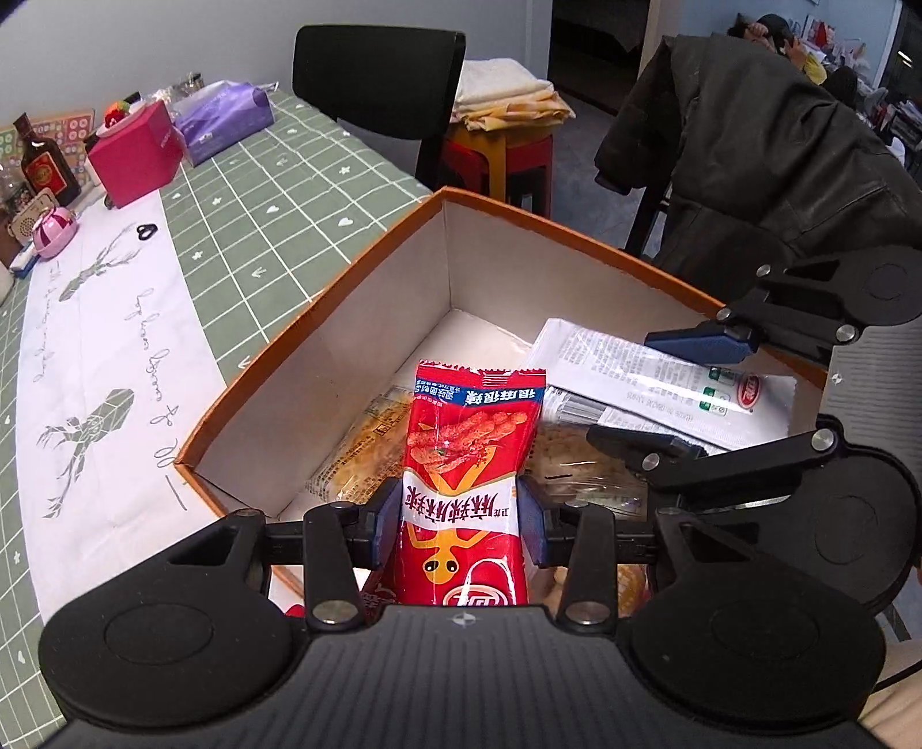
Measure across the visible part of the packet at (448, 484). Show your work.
Actual size ≈ 4.1 cm
Edges: (402, 480), (516, 490)
Size in the image = √((516 − 402)² + (490 − 480)²) = 114 px
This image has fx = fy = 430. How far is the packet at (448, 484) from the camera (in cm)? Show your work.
Distance from the camera = focal length × actual size ÷ size in the image = 430 × 4.1 ÷ 114 = 15.5 cm
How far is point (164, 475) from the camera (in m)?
0.270
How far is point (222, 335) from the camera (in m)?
0.335
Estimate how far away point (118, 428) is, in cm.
29.1
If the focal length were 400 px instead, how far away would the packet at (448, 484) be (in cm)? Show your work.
Distance from the camera = focal length × actual size ÷ size in the image = 400 × 4.1 ÷ 114 = 14.4 cm
